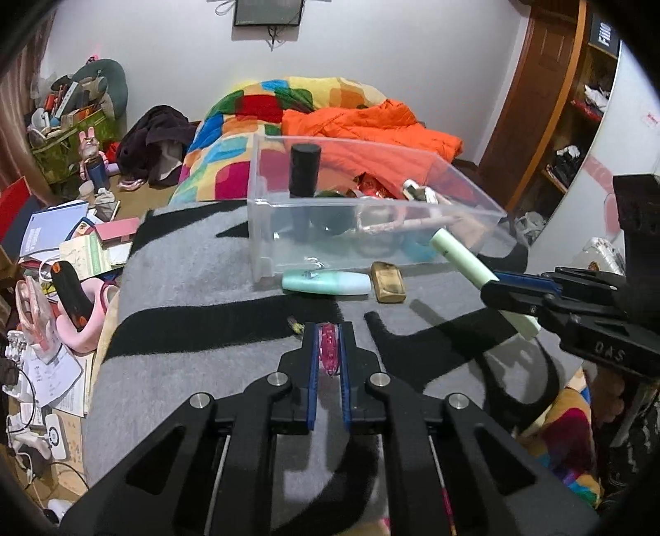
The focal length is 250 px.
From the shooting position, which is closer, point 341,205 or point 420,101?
point 341,205

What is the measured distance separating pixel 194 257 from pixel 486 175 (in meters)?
2.622

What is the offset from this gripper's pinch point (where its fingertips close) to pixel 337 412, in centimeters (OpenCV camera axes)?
(0.5, 5.5, 0.6)

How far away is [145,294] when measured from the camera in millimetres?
169

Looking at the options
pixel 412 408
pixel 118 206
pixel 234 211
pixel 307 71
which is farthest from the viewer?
pixel 307 71

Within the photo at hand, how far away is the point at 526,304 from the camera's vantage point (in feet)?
0.383

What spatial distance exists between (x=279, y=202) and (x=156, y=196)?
0.772 metres

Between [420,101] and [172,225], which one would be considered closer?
[172,225]

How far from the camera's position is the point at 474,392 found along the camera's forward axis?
15.1cm

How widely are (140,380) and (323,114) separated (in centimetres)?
69.3

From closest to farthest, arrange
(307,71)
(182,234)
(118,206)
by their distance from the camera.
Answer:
1. (182,234)
2. (118,206)
3. (307,71)

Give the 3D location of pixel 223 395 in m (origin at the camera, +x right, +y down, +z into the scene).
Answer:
(-0.066, 0.079, 0.132)

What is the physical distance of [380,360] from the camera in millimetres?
166

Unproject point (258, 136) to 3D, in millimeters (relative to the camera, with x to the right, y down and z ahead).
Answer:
(-82, -148, 253)

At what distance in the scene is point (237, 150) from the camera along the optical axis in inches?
22.06

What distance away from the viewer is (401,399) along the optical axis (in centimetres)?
6.7

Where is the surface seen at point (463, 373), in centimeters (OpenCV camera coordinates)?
(10.2, 8.2, 16.3)

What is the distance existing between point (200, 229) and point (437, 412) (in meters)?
0.254

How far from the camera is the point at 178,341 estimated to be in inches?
5.83

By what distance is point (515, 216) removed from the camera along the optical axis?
1316mm

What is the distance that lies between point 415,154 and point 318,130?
0.343 metres

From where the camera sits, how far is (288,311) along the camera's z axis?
18.6 centimetres

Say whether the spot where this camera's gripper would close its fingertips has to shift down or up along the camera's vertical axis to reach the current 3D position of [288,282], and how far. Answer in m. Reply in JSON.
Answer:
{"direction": "up", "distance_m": 0.022}

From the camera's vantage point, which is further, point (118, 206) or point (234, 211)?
point (118, 206)

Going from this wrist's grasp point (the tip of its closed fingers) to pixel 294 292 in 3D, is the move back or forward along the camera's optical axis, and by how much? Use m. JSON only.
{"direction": "forward", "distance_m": 0.069}

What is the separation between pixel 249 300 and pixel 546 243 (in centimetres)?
156.5

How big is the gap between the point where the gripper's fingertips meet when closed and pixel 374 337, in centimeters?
6.3
